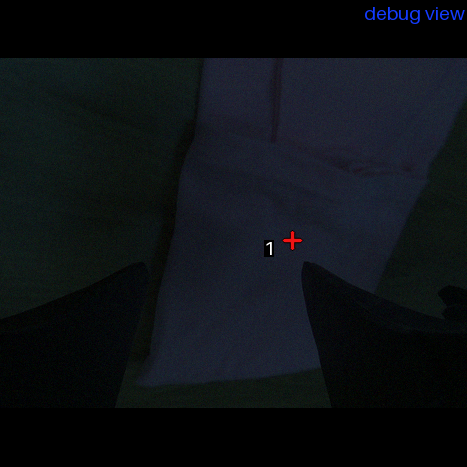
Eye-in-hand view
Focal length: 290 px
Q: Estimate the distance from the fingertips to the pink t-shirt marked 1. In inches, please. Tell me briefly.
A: 3.5 inches in a straight line.
